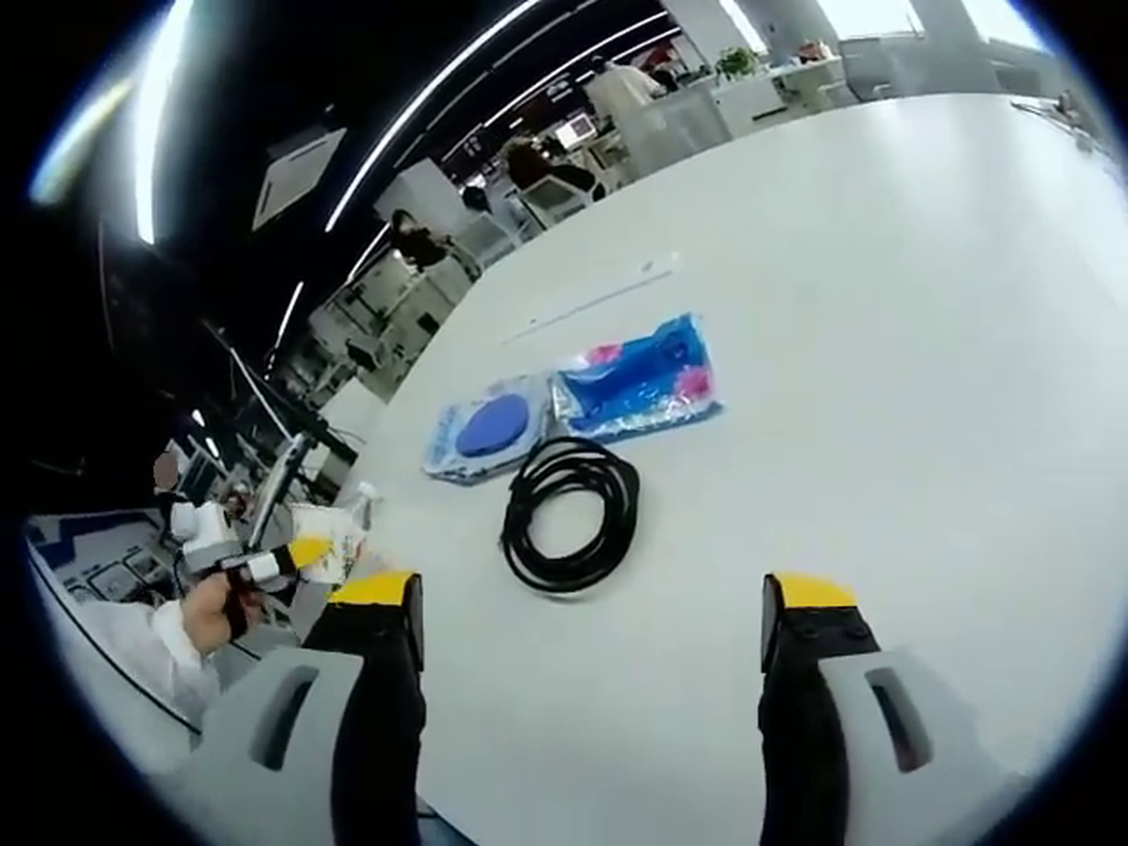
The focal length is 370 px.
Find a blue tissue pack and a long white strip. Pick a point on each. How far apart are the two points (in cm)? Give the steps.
Blue tissue pack: at (640, 386), depth ≈ 29.2 cm
Long white strip: at (378, 150), depth ≈ 314.3 cm
Offset across the image ≈ 399.9 cm
Depth offset = 314.3 − 29.2 = 285.1 cm
Total distance = √(offset across the image² + depth offset²) = √(399.9² + 285.1²) = 491.1 cm
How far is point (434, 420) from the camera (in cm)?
56.0
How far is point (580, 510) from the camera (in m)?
0.263
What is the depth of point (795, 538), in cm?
15.9
